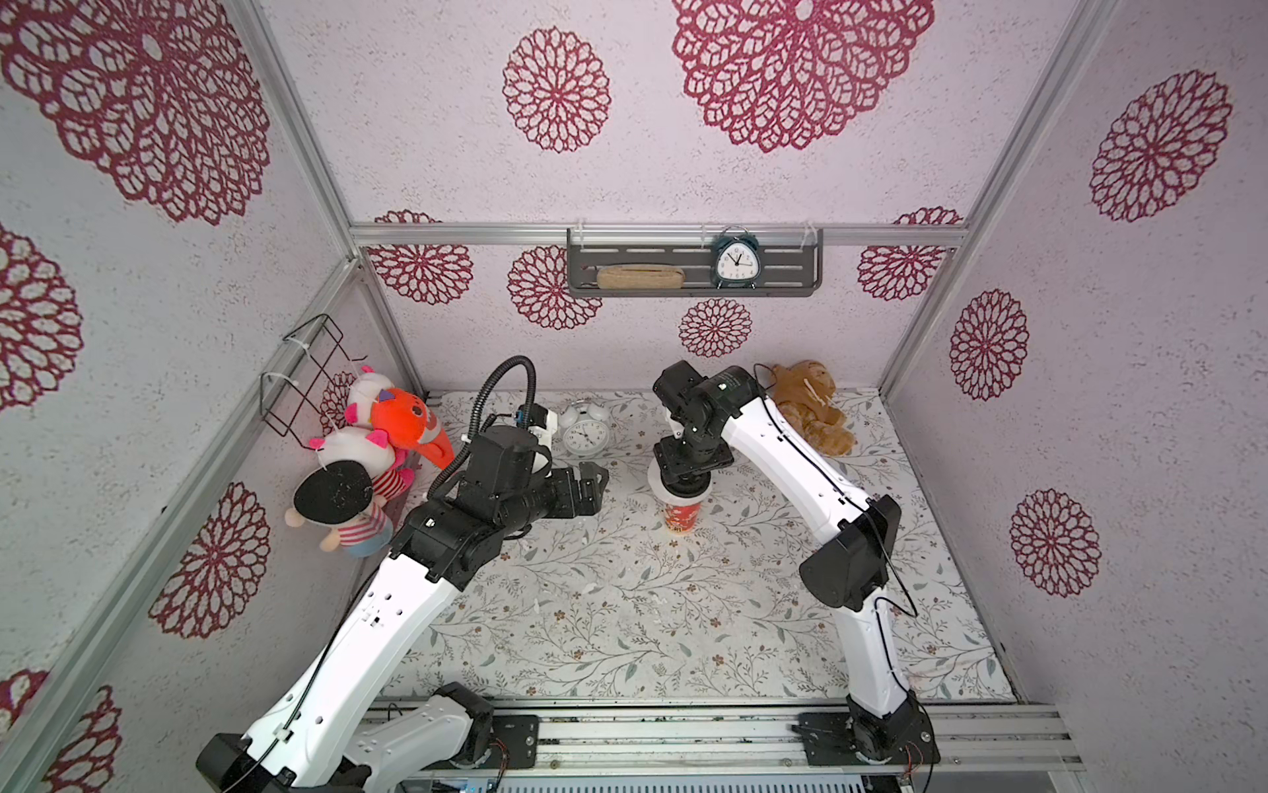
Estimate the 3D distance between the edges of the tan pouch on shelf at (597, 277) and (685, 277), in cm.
16.3
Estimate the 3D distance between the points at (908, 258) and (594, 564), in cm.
89.0
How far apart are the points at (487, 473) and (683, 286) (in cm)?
59.1
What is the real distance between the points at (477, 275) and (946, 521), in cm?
112.7
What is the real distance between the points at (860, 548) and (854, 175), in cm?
71.3
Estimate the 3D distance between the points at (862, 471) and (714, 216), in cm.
62.8
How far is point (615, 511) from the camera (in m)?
1.03
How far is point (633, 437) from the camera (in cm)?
115.4
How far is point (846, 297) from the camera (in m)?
1.09
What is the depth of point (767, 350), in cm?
119.6
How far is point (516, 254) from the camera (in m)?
1.00
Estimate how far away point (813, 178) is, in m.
0.89
